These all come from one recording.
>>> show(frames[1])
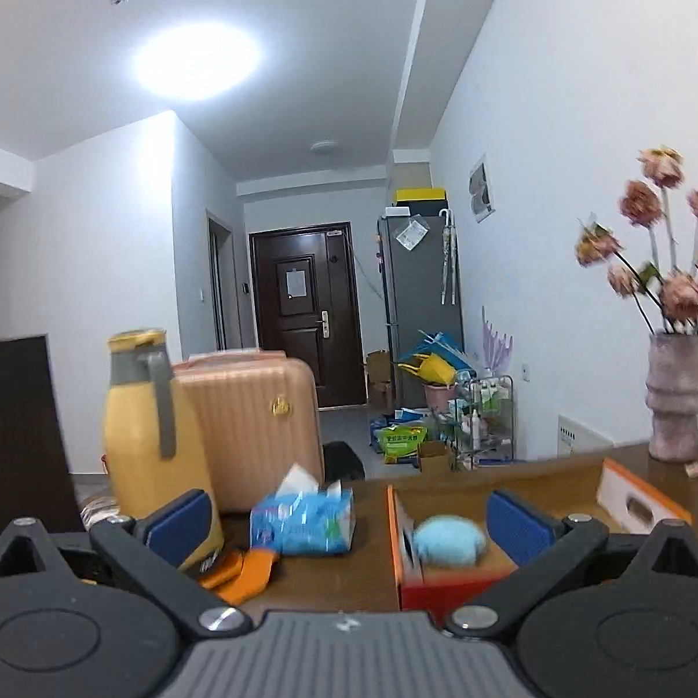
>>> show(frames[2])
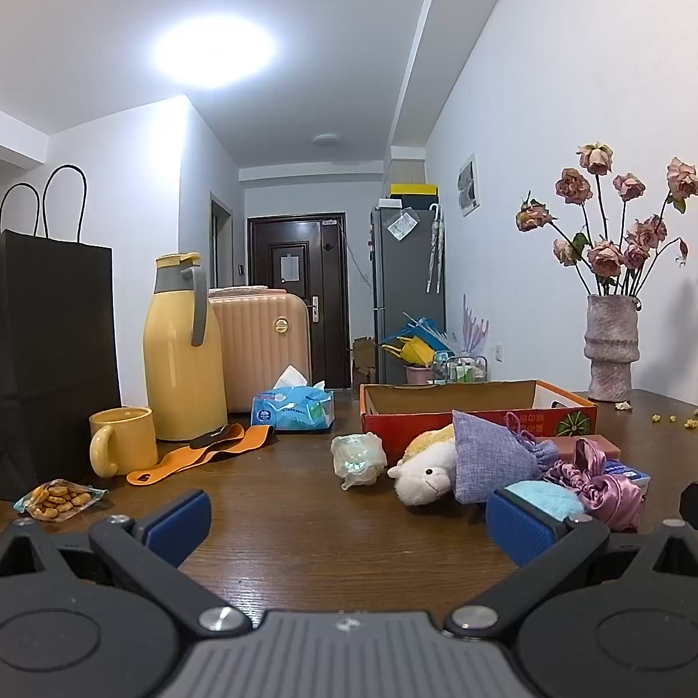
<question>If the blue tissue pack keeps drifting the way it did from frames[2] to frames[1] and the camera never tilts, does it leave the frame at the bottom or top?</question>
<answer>bottom</answer>
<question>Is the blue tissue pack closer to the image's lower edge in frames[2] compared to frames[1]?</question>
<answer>no</answer>
